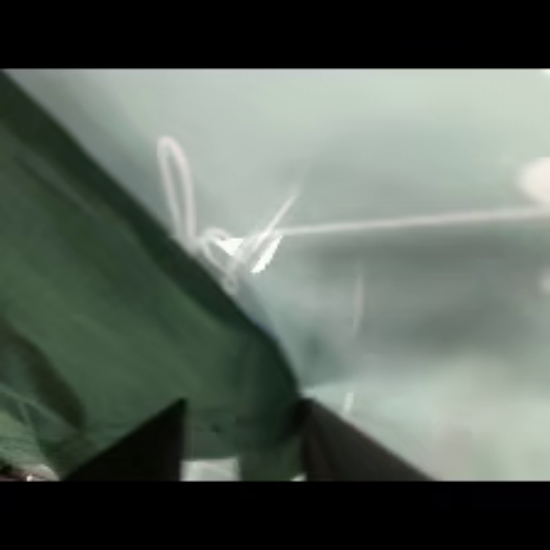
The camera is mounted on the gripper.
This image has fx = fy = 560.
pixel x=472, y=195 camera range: 5 in
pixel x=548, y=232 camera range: 5 in
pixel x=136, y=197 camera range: 6 in
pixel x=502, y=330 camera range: 5 in
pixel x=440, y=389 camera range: 6 in
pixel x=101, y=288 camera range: 7 in
